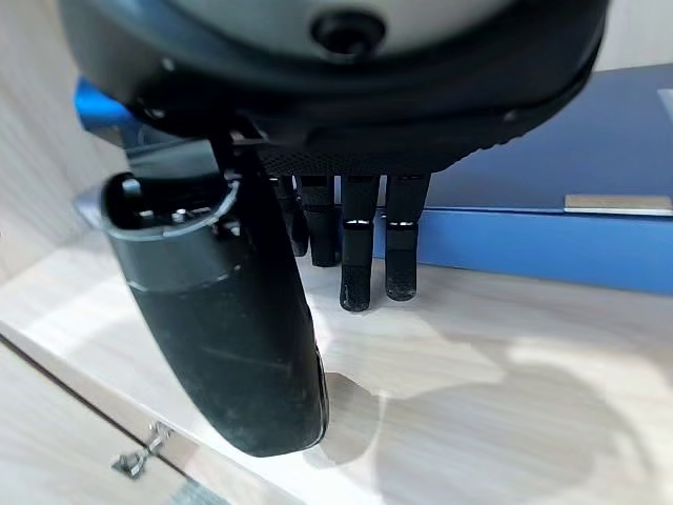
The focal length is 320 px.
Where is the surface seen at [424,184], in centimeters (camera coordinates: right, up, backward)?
(3.7, 3.3, -13.3)

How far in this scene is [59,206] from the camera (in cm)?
35.4

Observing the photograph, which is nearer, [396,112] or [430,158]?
[396,112]

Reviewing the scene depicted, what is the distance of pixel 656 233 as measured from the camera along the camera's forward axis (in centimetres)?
10.4

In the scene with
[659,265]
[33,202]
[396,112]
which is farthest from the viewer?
[33,202]

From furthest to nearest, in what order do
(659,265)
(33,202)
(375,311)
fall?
(33,202), (375,311), (659,265)

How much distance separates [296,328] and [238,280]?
0.017m

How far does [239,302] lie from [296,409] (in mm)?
33

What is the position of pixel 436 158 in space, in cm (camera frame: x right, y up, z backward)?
(2.2, 2.3, -6.9)

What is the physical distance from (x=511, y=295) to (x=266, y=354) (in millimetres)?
129

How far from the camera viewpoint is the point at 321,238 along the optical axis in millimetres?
188

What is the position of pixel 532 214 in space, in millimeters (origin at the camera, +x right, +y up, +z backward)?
(97, 24, -157)

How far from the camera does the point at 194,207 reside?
5.4 cm

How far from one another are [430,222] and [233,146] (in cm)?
12.7

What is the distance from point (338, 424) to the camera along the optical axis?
12.4cm

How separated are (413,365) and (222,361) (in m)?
0.095

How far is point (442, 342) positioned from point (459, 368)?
0.016 meters

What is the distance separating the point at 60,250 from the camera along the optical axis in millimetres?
355

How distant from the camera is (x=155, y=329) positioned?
0.062m

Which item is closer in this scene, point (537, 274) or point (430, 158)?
point (430, 158)

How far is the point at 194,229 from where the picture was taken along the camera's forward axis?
0.159 ft

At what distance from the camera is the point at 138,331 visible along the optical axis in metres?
0.215
